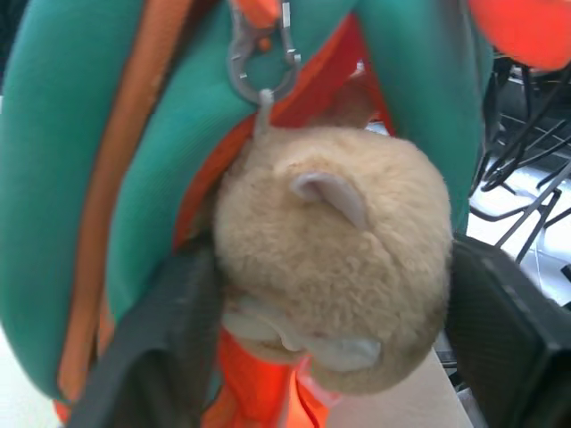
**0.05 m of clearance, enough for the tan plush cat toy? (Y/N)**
N.

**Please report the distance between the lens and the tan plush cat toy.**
0.071 m.

